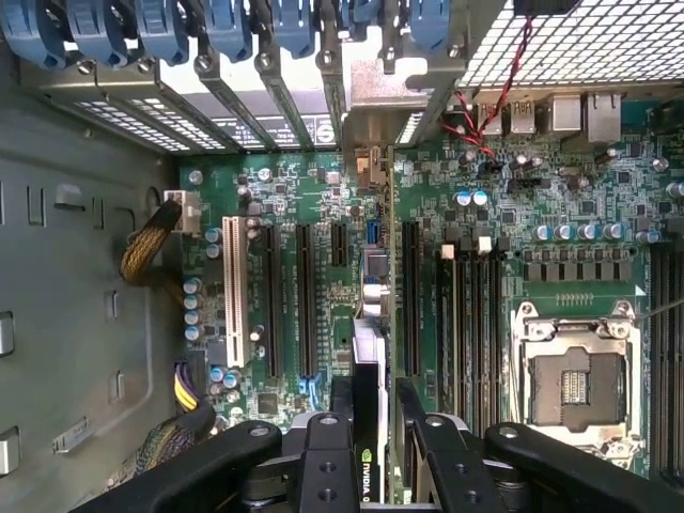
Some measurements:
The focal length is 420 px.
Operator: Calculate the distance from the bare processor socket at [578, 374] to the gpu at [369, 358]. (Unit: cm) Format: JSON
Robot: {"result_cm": 16.0}
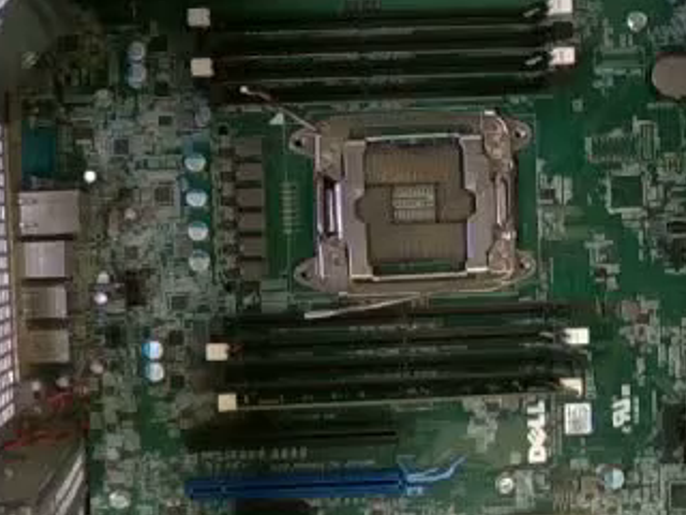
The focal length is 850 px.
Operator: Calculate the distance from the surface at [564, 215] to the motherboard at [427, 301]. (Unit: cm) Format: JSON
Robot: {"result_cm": 6.9}
